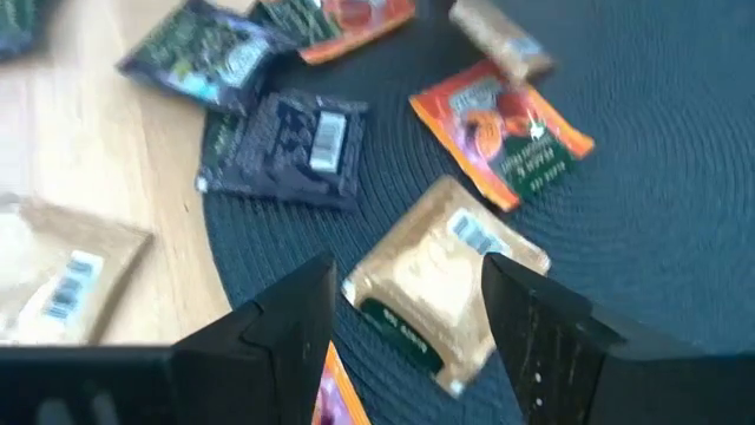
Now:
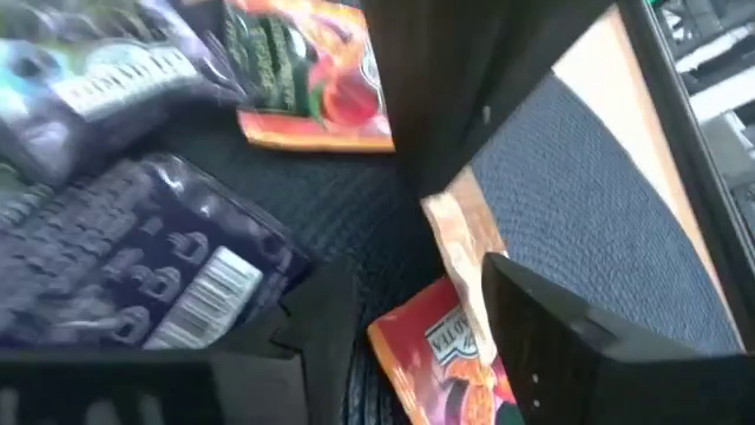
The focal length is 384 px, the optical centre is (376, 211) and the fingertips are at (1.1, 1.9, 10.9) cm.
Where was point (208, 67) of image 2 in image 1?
[273, 39]
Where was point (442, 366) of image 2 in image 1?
[460, 115]
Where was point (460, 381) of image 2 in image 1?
[471, 126]
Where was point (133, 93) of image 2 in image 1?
[251, 67]
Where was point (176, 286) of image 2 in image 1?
[310, 137]
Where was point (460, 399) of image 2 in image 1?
[473, 134]
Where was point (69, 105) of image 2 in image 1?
[232, 85]
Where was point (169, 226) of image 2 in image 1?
[294, 115]
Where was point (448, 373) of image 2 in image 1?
[465, 118]
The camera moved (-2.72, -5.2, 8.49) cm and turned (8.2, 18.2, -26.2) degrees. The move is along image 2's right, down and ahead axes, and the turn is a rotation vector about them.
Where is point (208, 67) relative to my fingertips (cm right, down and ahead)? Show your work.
Same point in image 1: (273, 39)
Lens distortion: small
With the camera's turn undone = (273, 39) rotated by (-8.2, -18.2, 26.2) degrees = (226, 29)
Parallax in y = 29 - 67 = -38 px
Pixels from centre = 29 - 211 = -182 px
Depth = (focal length * move down - pixels from centre * move ahead) / parallax = (384 * (-5.2) - (-182) * 8.49) / (-38) = (-1996.8 - (-1545.18)) / (-38) = -451.62 / (-38) = 11.9 cm
Right of the camera = (x - centre x) * depth / focal length = (208 - 376) * 11.9 / 384 = -5.2 cm
Down from the camera = (y - centre y) * depth / focal length = (67 - 211) * 11.9 / 384 = -4.5 cm
From the fingertips = (right, down, depth) - fingertips = (-5.2, -4.5, 11.9) - (1.1, 1.9, 10.9) = (-6.3, -6.4, 1.0) cm
Would closing now pinch that exact spot? no
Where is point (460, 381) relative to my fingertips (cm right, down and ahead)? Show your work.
Same point in image 1: (471, 126)
Lens distortion: small
With the camera's turn undone = (471, 126) rotated by (-8.2, -18.2, 26.2) degrees = (365, 204)
Parallax in y = 204 - 381 = -177 px
Pixels from centre = 204 - 211 = -7 px
Depth = (focal length * move down - pixels from centre * move ahead) / parallax = (384 * (-5.2) - (-7) * 8.49) / (-177) = (-1996.8 - (-59.43)) / (-177) = -1937.37 / (-177) = 10.9 cm
Right of the camera = (x - centre x) * depth / focal length = (460 - 376) * 10.9 / 384 = 2.4 cm
Down from the camera = (y - centre y) * depth / focal length = (381 - 211) * 10.9 / 384 = 4.8 cm
From the fingertips = (right, down, depth) - fingertips = (2.4, 4.8, 10.9) - (1.1, 1.9, 10.9) = (1.3, 2.9, 0.0) cm
Would closing now pinch that exact spot? no
